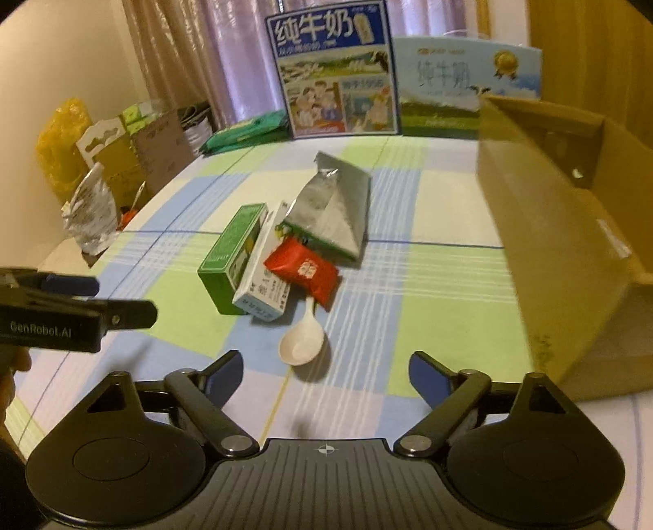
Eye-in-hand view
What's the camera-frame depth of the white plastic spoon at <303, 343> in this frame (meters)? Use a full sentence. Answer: Measured from the camera, the white plastic spoon at <303, 343> is 0.238 meters away.
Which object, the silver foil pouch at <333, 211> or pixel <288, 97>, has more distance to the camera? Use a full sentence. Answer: Seen from the camera, of the silver foil pouch at <333, 211> and pixel <288, 97> the further one is pixel <288, 97>.
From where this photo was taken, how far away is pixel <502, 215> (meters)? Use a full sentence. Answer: Pixel <502, 215> sits 0.283 meters from the camera.
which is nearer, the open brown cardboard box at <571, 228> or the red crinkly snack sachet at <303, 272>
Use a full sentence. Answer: Between the open brown cardboard box at <571, 228> and the red crinkly snack sachet at <303, 272>, the one that comes first in depth is the open brown cardboard box.
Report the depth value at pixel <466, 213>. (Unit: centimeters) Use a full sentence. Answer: From the viewpoint of this photo, pixel <466, 213> is 33.8 centimeters away.
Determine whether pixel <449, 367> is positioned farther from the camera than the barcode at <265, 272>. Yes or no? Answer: no
